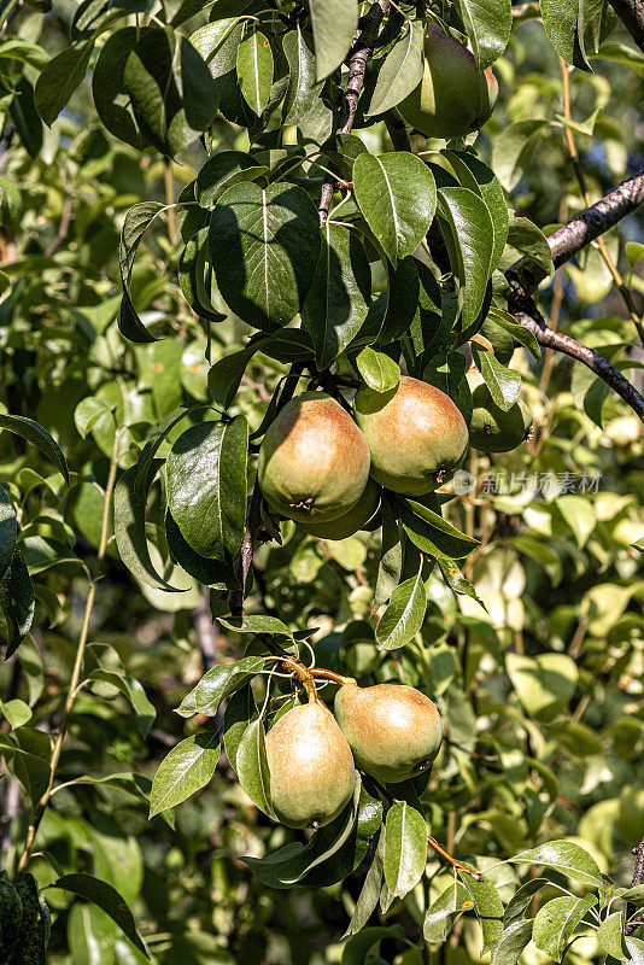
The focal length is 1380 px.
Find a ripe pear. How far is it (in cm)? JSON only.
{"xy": [314, 460], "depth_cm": 72.5}
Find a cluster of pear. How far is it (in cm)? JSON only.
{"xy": [357, 452], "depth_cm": 74.6}
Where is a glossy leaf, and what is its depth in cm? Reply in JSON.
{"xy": [264, 251], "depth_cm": 73.3}
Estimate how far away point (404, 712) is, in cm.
78.5
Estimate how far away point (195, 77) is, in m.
0.687
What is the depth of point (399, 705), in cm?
79.0
